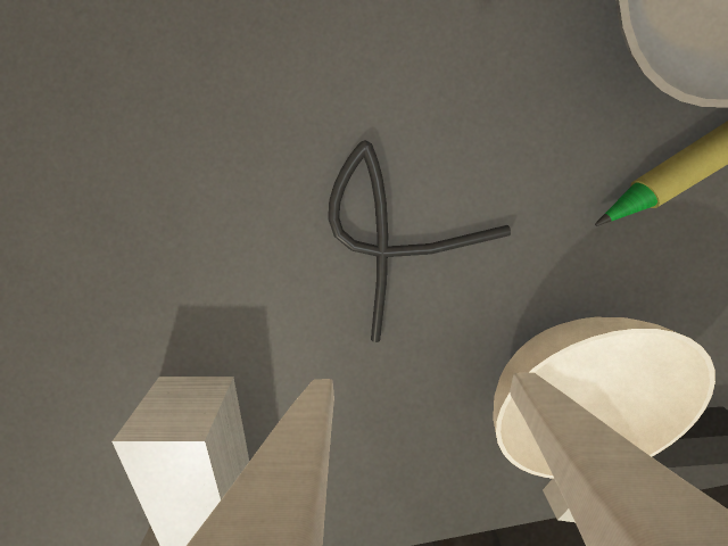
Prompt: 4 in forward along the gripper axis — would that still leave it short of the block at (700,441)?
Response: No

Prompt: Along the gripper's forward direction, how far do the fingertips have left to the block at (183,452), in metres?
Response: 0.05 m

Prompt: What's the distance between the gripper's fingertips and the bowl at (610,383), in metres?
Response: 0.21 m

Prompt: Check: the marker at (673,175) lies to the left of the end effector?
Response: No

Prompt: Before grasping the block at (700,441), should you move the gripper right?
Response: Yes

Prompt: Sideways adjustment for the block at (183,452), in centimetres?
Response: 13 cm to the left

